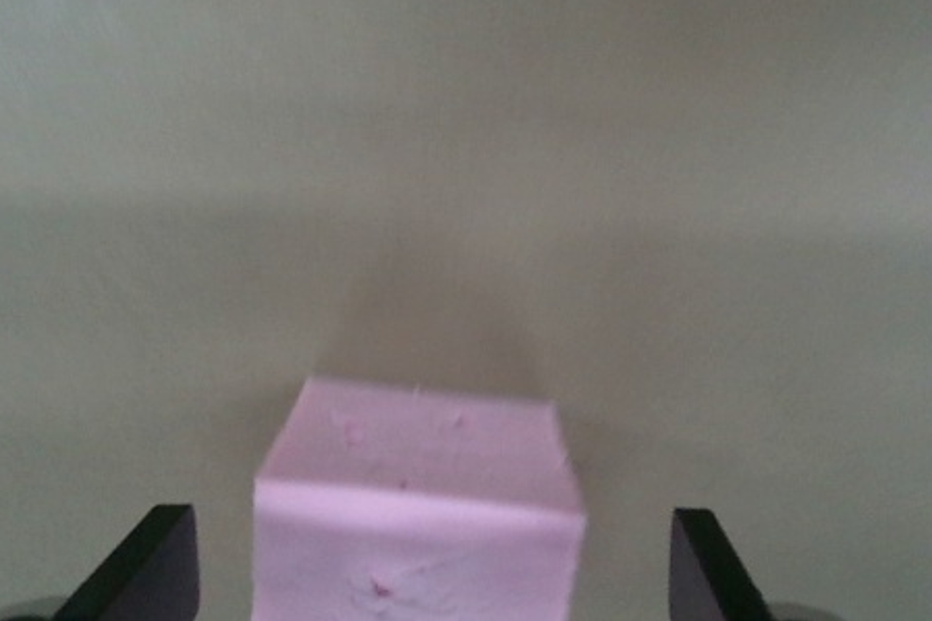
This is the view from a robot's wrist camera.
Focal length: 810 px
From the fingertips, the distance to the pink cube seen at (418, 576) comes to 2.0 centimetres.
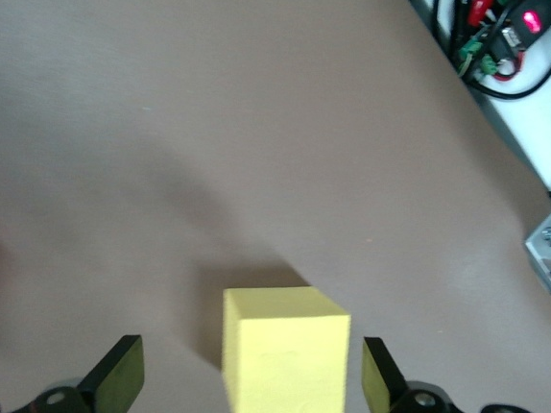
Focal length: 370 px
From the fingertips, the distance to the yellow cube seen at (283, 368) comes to 4.4 centimetres.
